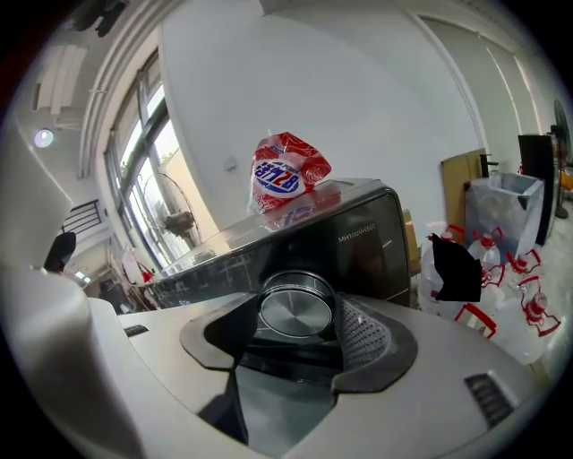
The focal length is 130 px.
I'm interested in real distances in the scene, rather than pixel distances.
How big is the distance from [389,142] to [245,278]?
0.989 meters

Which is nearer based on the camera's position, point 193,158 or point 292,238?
point 292,238

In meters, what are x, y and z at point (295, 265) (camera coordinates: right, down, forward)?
(0.002, 0.030, 0.106)

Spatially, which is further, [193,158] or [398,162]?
[193,158]

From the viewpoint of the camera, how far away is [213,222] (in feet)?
4.086

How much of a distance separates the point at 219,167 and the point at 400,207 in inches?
43.06

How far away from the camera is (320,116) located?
659 millimetres

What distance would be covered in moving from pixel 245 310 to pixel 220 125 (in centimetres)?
115.2

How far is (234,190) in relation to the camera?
92.3 centimetres

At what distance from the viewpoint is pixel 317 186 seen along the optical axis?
36.1cm

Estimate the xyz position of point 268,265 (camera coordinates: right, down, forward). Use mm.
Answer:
(-20, 31, 110)

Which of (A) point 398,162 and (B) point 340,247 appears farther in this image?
(A) point 398,162

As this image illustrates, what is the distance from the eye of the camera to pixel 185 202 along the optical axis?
55.92 inches

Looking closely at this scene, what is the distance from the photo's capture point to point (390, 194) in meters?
0.082

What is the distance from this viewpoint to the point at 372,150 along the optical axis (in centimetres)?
67.2

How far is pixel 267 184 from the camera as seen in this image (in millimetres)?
344

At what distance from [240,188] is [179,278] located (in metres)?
0.868
